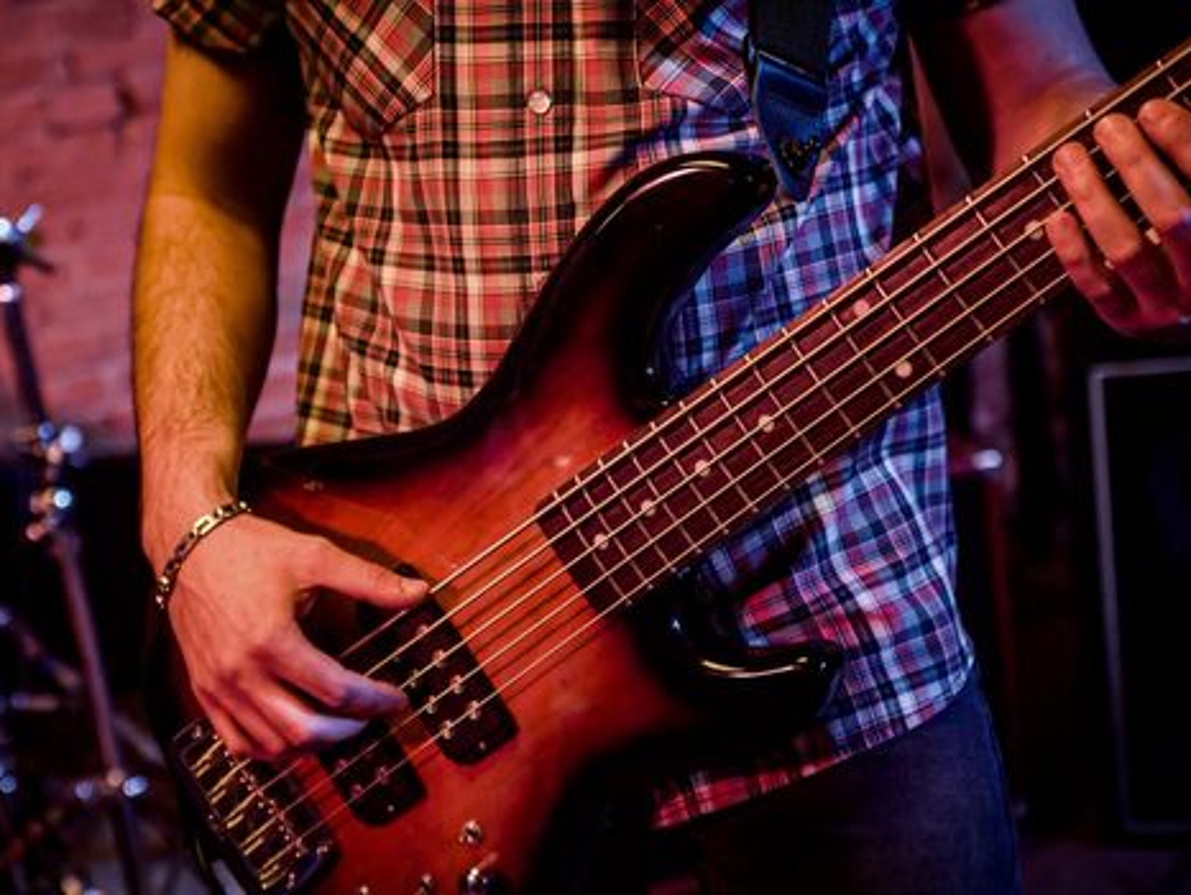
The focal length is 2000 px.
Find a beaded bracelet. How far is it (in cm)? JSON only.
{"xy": [190, 545], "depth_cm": 98.4}
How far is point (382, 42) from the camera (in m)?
0.98
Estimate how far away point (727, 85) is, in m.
0.94
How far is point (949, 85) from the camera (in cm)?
98.2
